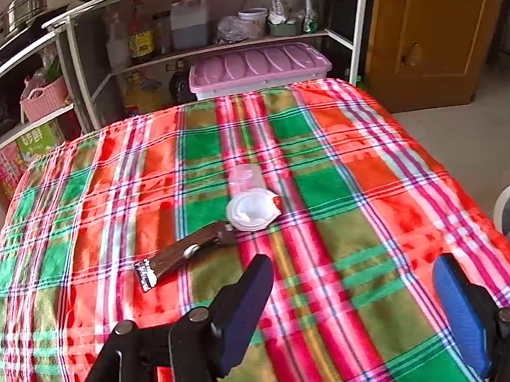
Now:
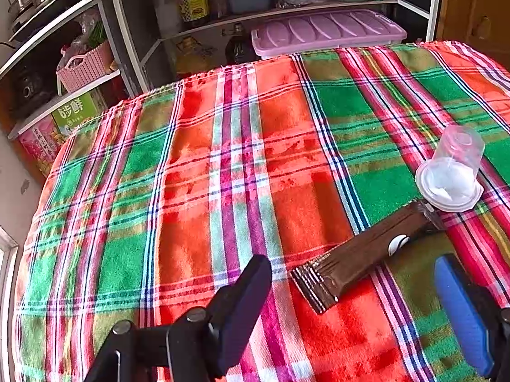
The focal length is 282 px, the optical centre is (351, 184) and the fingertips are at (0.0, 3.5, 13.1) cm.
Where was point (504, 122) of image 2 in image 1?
[335, 153]
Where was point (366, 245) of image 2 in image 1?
[174, 251]
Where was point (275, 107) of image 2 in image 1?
[155, 153]
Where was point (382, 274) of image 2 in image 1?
[184, 271]
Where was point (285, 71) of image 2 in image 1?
[169, 122]
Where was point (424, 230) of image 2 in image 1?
[212, 242]
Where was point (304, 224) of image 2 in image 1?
[149, 236]
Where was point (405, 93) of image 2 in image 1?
[254, 134]
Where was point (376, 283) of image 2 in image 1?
[178, 276]
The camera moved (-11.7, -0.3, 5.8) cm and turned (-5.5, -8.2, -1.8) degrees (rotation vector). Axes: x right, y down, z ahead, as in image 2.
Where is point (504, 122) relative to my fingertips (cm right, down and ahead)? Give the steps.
Match in image 1: (335, 153)
Lens distortion: too large to triangulate
Depth by eye ≈ 23.0 cm
Right of the camera ≈ 14.3 cm
Down from the camera ≈ -5.8 cm
Offset = (right, down, depth) - fingertips = (14.3, -5.8, 23.0) - (0.0, 3.5, 13.1) = (14.3, -9.3, 9.9) cm
Between the fingers? no
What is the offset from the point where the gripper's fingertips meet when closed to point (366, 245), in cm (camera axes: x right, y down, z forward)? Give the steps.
Match in image 1: (174, 251)
Lens distortion: too large to triangulate
Depth by eye ≈ 14.3 cm
Right of the camera = (x - centre x) * depth / focal length = (366 - 351) * 14.3 / 282 = 0.8 cm
Down from the camera = (y - centre y) * depth / focal length = (245 - 184) * 14.3 / 282 = 3.1 cm
Offset = (right, down, depth) - fingertips = (0.8, 3.1, 14.3) - (0.0, 3.5, 13.1) = (0.8, -0.4, 1.2) cm
Between the fingers? maybe
